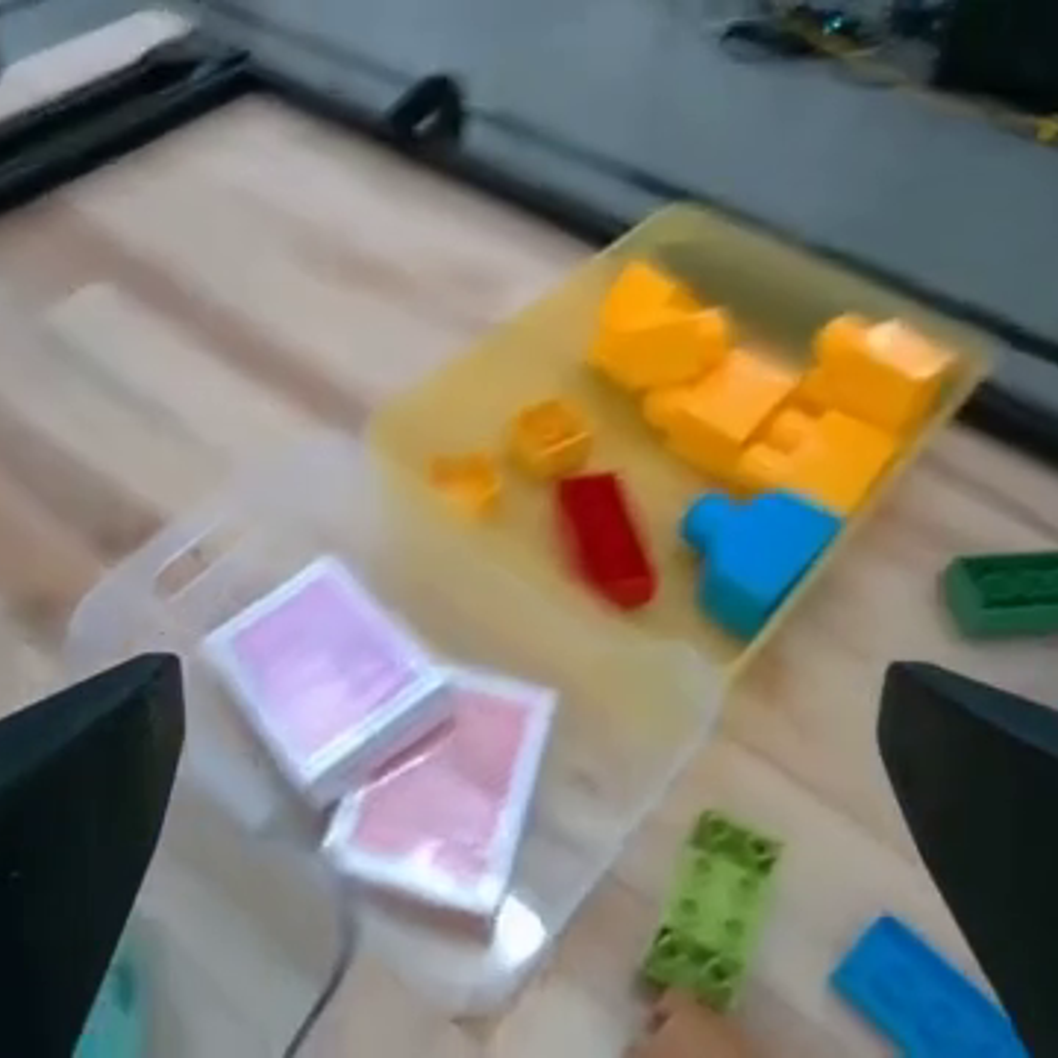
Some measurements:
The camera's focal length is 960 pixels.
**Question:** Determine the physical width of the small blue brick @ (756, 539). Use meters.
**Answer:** ~0.057m

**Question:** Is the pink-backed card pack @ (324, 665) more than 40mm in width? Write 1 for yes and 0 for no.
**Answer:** 1

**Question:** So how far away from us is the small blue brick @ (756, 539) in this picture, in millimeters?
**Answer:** ~418mm

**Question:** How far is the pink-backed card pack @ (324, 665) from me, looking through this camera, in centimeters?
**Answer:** ~37.2cm

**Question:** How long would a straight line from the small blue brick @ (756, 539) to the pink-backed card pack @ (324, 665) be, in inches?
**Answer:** ~7.7in

